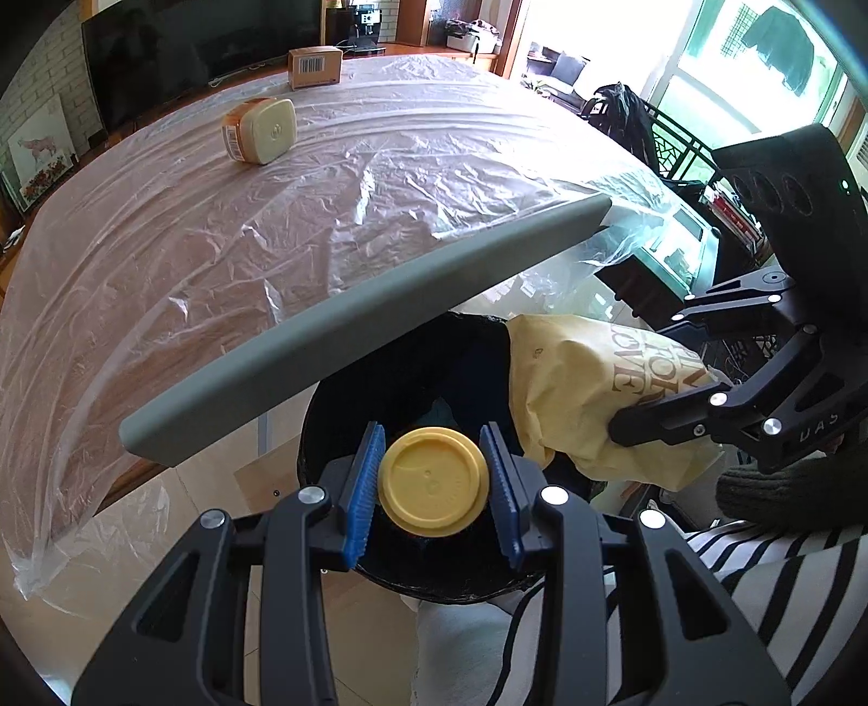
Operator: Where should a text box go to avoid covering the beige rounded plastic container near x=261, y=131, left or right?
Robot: right
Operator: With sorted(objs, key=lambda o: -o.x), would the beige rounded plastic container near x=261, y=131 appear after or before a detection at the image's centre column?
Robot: after
